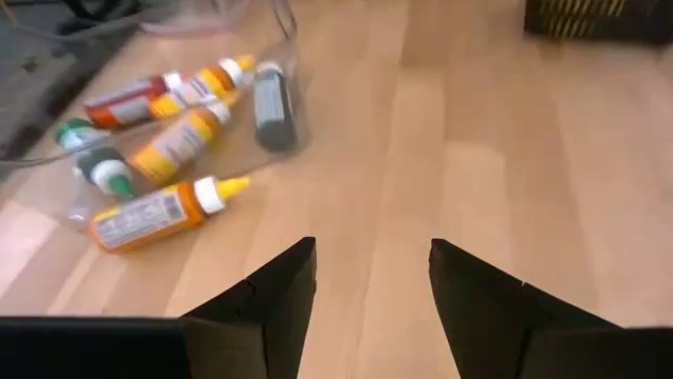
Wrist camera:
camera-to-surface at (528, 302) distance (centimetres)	6
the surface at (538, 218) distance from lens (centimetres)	24
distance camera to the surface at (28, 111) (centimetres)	37
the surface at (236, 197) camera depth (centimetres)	29
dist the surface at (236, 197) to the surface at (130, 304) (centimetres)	11
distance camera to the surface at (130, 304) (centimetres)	25
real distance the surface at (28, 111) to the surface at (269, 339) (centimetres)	47
